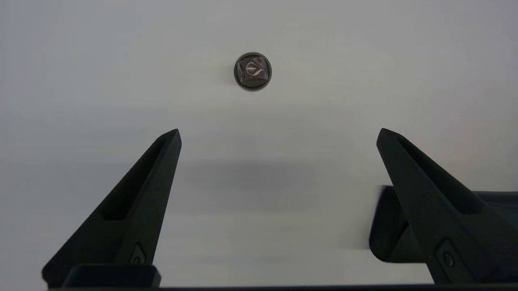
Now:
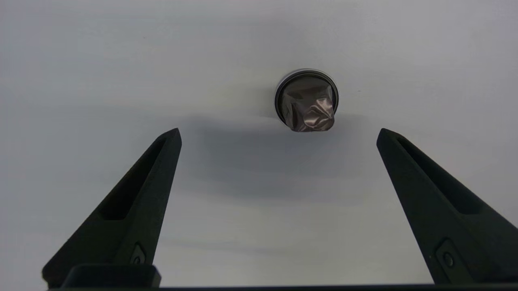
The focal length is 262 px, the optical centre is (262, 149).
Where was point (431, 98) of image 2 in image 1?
[326, 65]
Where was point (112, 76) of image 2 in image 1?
[137, 70]
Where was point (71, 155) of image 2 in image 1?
[106, 125]
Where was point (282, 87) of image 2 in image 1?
[237, 65]
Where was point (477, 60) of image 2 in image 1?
[344, 42]
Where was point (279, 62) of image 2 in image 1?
[234, 52]
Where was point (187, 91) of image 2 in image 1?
[182, 74]
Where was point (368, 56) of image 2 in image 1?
[283, 45]
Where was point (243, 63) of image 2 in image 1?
[214, 55]
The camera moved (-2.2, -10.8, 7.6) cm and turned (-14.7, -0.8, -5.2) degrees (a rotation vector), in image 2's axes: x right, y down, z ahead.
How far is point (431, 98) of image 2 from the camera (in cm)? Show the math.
Match in image 1: (326, 65)
Lens distortion: small
Corrected for the turn = (326, 65) rotated by (14.7, 0.8, 5.2) degrees = (350, -11)
Disparity in y = -11 − 98 = -109 px
Pixels from centre = -11 − 149 = -160 px
Depth = (focal length × move down − pixels from centre × move ahead) / disparity = (262 × (-10.8) − (-160) × 7.6) / (-109) = (-2829.6 − (-1216)) / (-109) = -1613.6 / (-109) = 14.8 cm
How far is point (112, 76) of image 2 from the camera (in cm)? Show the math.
Match in image 1: (137, 70)
Lens distortion: small
Corrected for the turn = (137, 70) rotated by (14.7, 0.8, 5.2) degrees = (138, -23)
Disparity in y = -23 − 76 = -99 px
Pixels from centre = -23 − 149 = -172 px
Depth = (focal length × move down − pixels from centre × move ahead) / disparity = (262 × (-10.8) − (-172) × 7.6) / (-99) = (-2829.6 − (-1307.2)) / (-99) = -1522.4 / (-99) = 15.4 cm
